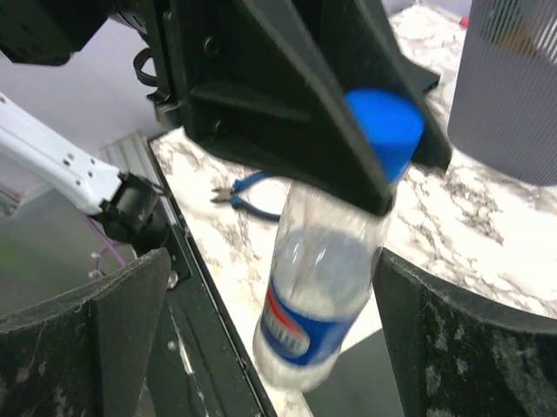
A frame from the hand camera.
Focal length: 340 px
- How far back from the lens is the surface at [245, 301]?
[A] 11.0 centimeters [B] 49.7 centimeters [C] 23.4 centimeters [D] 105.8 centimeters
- B
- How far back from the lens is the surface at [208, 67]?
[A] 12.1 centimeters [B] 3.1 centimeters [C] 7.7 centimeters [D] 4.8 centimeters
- A
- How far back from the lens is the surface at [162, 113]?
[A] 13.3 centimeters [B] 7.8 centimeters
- A
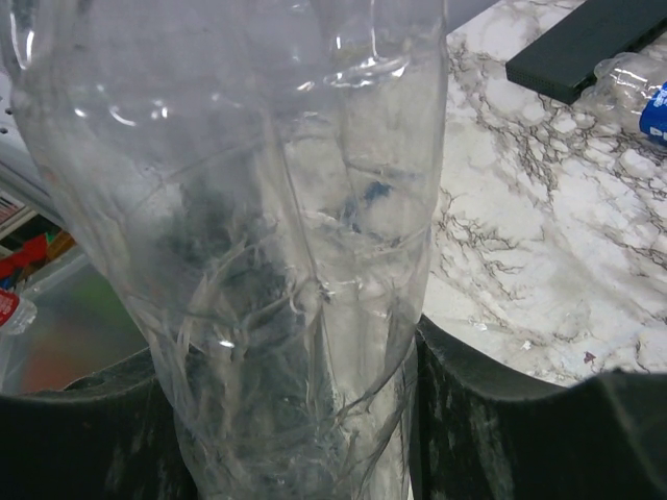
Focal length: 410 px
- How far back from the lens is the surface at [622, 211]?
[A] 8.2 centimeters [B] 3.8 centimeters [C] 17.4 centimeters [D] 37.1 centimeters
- D
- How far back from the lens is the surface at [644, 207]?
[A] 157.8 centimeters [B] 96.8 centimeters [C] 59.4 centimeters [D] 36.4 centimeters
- D
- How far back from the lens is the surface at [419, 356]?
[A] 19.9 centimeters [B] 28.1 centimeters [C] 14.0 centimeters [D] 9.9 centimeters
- D
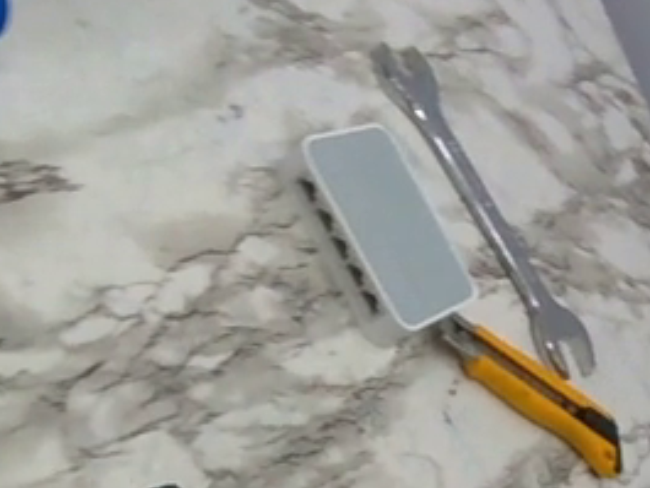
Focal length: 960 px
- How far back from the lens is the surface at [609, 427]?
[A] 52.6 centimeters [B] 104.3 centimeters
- A
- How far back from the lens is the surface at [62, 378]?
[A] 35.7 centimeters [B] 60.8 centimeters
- A
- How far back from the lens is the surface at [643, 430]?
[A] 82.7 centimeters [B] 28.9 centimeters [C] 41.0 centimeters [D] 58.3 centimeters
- D
